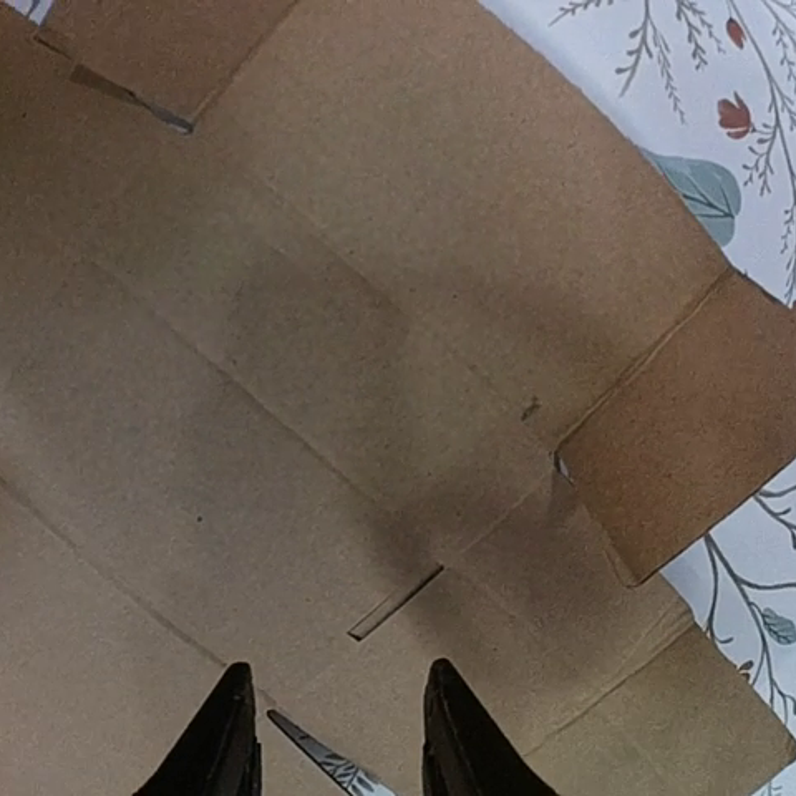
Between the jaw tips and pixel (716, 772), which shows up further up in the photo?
In the photo, the jaw tips appear further up.
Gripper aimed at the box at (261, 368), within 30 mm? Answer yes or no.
no
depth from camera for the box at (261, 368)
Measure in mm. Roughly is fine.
The distance from the camera to the box at (261, 368) is 123 mm.
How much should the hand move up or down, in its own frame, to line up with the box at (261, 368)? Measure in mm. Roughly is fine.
In the gripper's frame, the vertical correction needed to align with the box at (261, 368) is 41 mm up.
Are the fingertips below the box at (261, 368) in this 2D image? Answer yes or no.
Yes.
